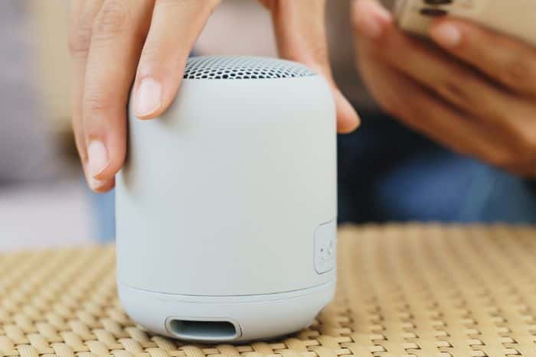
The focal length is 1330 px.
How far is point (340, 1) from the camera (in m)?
0.731
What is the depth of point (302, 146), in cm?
41.5
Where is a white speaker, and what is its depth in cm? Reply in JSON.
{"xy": [231, 202], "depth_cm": 40.8}
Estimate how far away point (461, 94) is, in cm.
57.5
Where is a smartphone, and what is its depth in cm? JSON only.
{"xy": [507, 2], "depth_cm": 48.7}
